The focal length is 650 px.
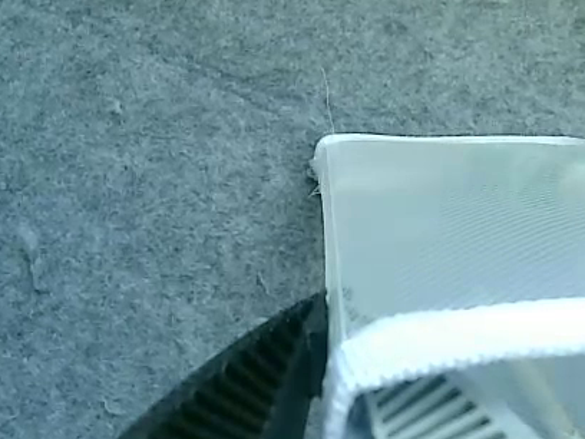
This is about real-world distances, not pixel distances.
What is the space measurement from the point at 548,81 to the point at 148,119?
181 millimetres

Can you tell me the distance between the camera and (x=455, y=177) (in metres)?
0.279

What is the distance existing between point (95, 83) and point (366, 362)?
0.774ft

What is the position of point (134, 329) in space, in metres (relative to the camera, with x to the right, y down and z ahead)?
(-0.068, 0.047, 0.288)

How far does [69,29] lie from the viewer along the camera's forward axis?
0.300 m

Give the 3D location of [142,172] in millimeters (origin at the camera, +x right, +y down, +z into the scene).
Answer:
(-66, -21, 293)

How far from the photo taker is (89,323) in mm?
290

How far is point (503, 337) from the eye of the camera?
10.1cm

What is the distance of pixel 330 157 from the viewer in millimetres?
282

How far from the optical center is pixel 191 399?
102mm

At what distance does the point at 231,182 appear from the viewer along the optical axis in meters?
0.291

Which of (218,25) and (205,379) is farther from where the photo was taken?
(218,25)

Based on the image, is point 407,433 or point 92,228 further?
point 92,228

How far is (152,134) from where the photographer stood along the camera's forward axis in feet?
0.965

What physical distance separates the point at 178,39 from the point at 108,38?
0.031 meters

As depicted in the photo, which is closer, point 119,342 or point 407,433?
point 407,433

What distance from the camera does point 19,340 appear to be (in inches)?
11.45

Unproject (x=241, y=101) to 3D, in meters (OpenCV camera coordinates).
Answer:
(-0.023, -0.053, 0.293)

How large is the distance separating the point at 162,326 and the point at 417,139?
0.139 metres

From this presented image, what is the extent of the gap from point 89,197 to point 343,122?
116 mm

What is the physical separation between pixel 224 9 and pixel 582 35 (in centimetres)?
16.3
